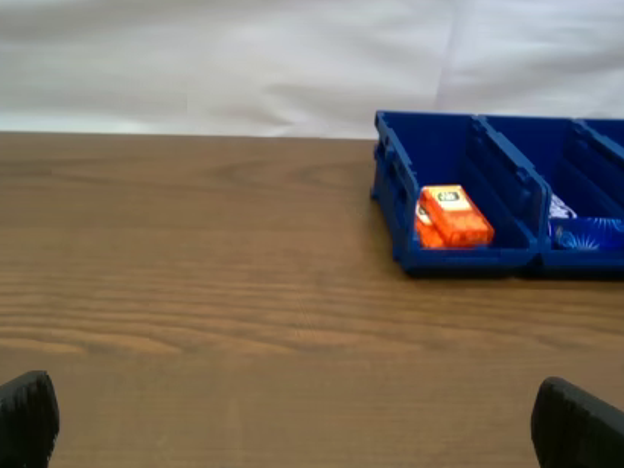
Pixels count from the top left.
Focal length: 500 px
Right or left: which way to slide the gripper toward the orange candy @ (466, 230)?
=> right
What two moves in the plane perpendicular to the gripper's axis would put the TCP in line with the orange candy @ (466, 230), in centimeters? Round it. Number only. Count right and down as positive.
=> (12, 10)
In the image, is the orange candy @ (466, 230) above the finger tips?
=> yes
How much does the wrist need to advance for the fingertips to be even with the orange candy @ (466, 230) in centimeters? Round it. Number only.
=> 27
